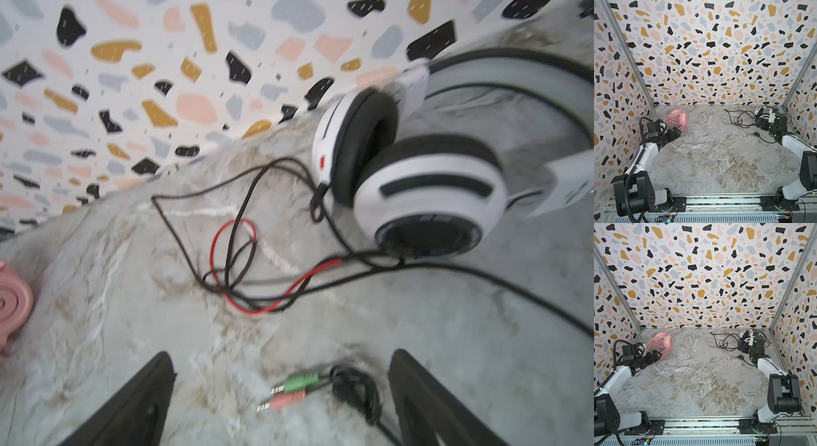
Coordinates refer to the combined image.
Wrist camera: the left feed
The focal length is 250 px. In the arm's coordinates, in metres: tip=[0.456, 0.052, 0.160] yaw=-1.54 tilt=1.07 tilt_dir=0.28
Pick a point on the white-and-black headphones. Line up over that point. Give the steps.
White-and-black headphones: pixel (429, 185)
Where the gripper would land: (348, 375)
Error right in the image ~ 0.080 m
Error up in the image ~ 0.093 m
Image right, in the arm's axes = (cos(yaw), sin(yaw)) = (cos(-1.54), sin(-1.54)) = (0.031, -1.000)
Image up, in the arm's axes = (-sin(yaw), cos(yaw)) = (1.000, 0.031)
Move = error right * image right + error up * image up = 0.080 * (0.031, -1.000) + 0.093 * (1.000, 0.031) = (0.095, -0.077) m
New position = tip + move = (0.456, 0.052) + (0.095, -0.077) = (0.551, -0.025) m
Length of the move = sqrt(0.095**2 + (-0.077)**2) = 0.122 m
Already lined up (within 0.02 m)? 0.122 >= 0.02, so no
